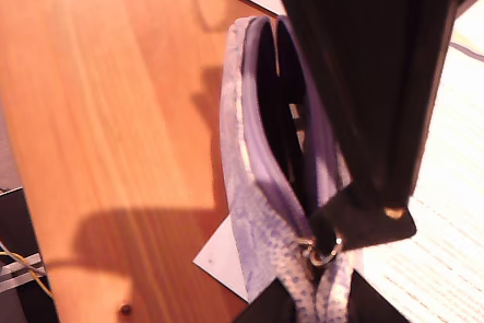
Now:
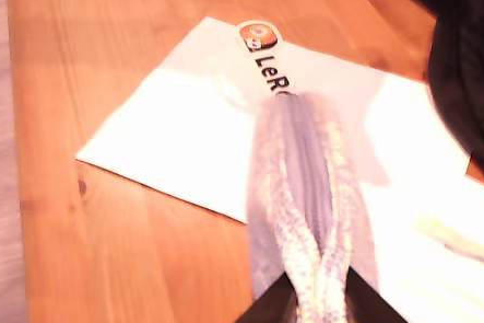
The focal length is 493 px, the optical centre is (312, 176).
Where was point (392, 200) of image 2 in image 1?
out of view
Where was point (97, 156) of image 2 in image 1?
out of view
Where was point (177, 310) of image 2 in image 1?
[152, 69]
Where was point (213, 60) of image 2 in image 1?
out of view
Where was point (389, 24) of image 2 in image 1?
out of view
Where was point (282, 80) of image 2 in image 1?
out of view
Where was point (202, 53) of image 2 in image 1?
out of view
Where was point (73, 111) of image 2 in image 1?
out of view
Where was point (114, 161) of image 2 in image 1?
out of view
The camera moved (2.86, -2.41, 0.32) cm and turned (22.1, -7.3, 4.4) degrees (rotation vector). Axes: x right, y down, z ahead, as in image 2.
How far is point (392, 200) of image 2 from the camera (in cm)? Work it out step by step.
Match in image 1: out of view, so can't triangulate
Depth ≈ 38.9 cm
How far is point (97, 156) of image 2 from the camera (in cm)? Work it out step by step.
Match in image 1: out of view, so can't triangulate
Depth ≈ 40.9 cm
